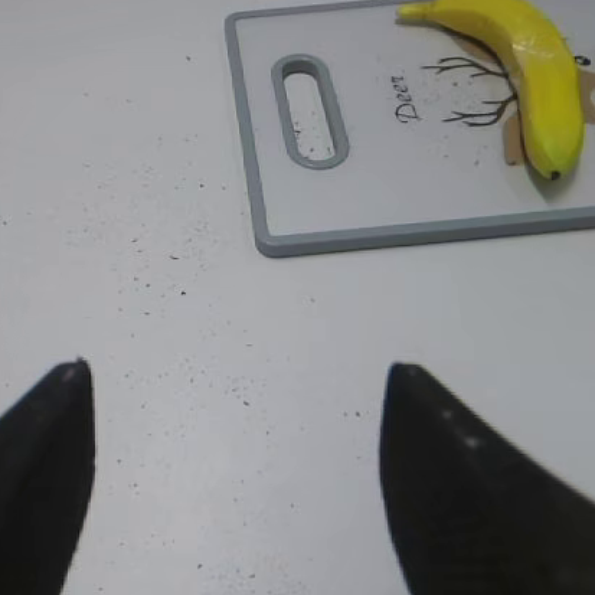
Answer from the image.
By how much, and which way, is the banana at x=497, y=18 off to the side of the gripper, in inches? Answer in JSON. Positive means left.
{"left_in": -7.0}
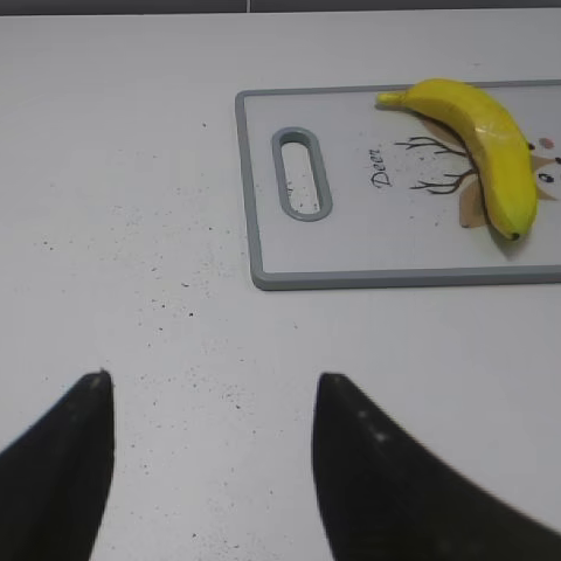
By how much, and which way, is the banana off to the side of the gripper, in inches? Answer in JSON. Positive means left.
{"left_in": -8.5}
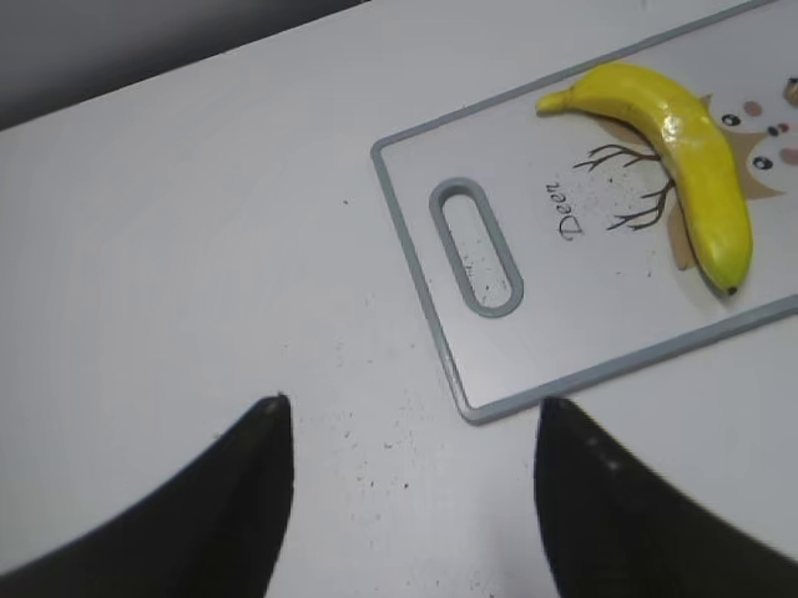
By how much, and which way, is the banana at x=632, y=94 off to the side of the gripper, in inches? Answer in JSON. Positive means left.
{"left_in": -5.8}
